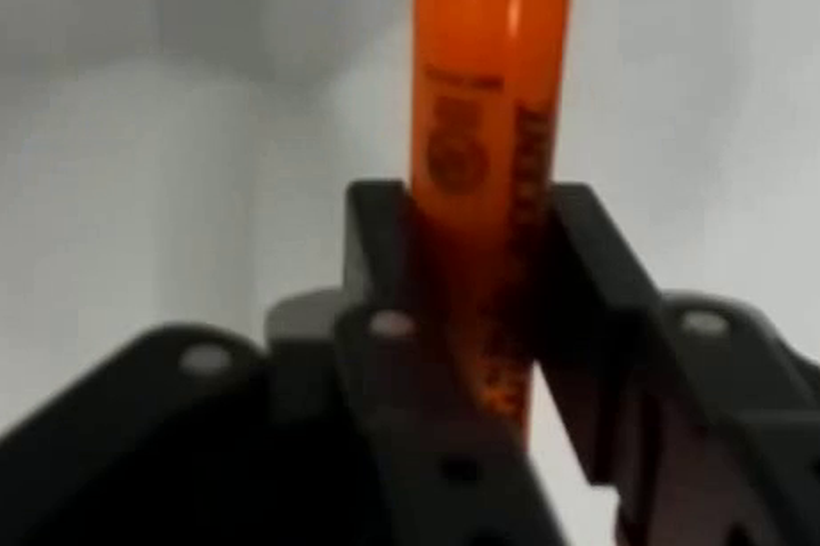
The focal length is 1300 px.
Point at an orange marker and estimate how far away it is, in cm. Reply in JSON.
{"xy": [486, 82], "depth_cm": 15.3}
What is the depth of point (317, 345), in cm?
13.3
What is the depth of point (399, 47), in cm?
23.1
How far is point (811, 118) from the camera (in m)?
0.248
